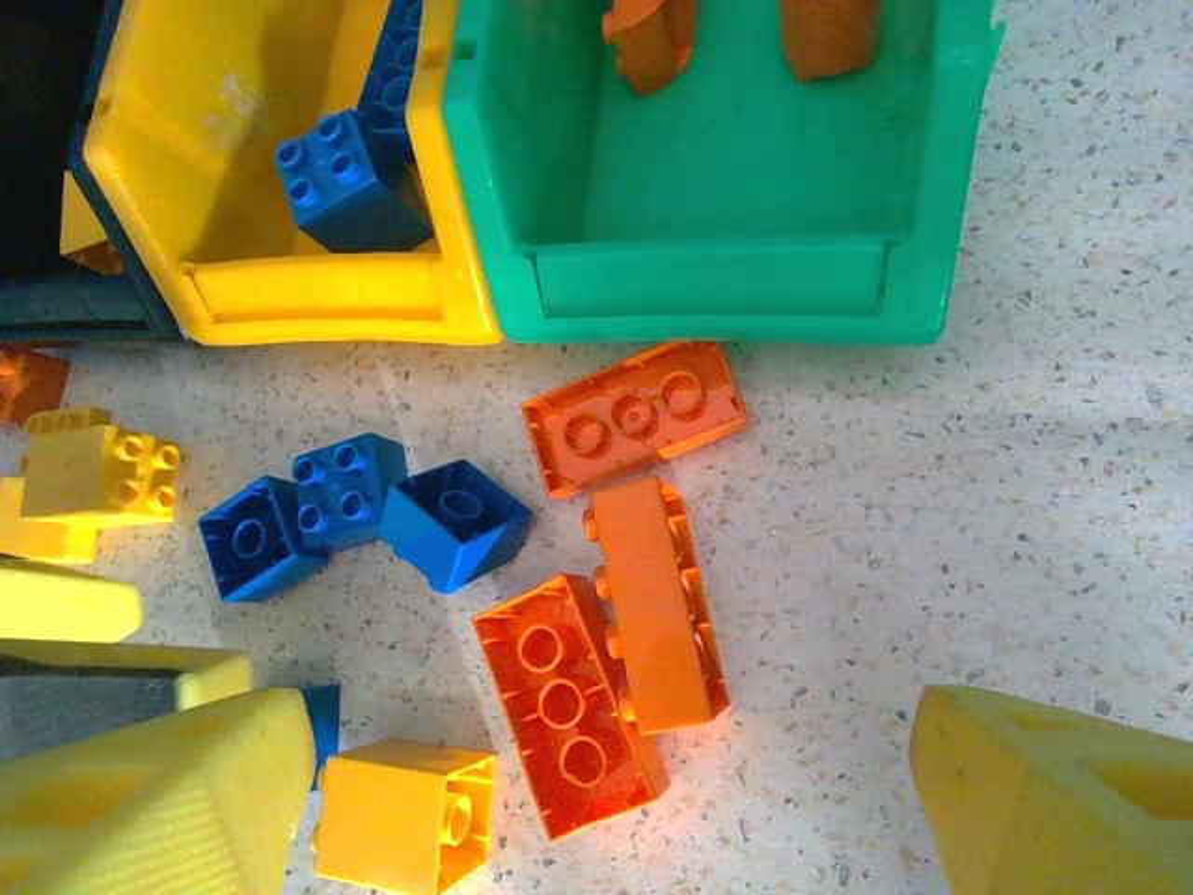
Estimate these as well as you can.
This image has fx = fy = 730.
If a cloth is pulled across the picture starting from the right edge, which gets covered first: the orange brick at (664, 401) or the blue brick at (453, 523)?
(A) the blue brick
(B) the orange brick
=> B
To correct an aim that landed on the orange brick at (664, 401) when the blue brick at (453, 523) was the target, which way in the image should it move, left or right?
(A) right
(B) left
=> B
